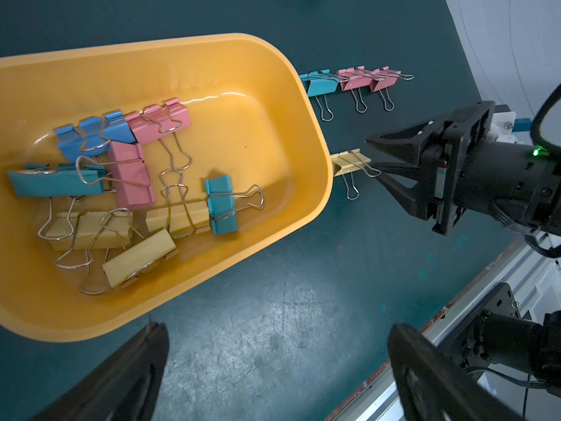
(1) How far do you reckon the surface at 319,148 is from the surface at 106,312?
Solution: The 3D distance between the surface at 319,148 and the surface at 106,312 comes to 19.8 centimetres.
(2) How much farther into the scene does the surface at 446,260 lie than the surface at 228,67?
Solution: In this image, the surface at 446,260 is behind the surface at 228,67 by roughly 13.9 centimetres.
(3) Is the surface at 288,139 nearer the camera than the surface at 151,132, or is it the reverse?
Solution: Between the surface at 288,139 and the surface at 151,132, the lens is nearest to the surface at 151,132.
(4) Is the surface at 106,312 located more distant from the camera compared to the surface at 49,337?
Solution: Yes
